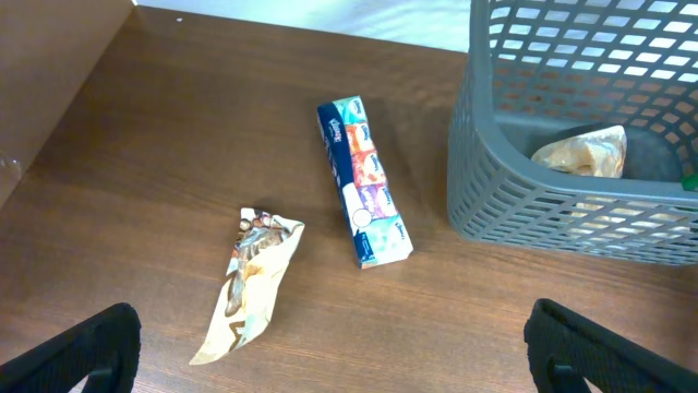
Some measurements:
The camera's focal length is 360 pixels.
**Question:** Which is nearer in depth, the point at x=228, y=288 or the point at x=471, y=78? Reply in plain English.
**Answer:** Checking the point at x=228, y=288 against the point at x=471, y=78, the one with less depth is the point at x=471, y=78.

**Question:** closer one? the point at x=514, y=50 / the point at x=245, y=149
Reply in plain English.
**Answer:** In the depth comparison of the point at x=514, y=50 and the point at x=245, y=149, the closer one is the point at x=514, y=50.

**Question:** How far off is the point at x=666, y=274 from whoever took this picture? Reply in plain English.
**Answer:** The distance between the camera and the point at x=666, y=274 comes out to 51.7 cm.

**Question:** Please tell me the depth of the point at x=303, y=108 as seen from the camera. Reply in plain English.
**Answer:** The distance between the lens and the point at x=303, y=108 is 63.6 cm.

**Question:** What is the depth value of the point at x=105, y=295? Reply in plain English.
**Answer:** Along the camera's viewing axis, the point at x=105, y=295 is 49.6 cm out.

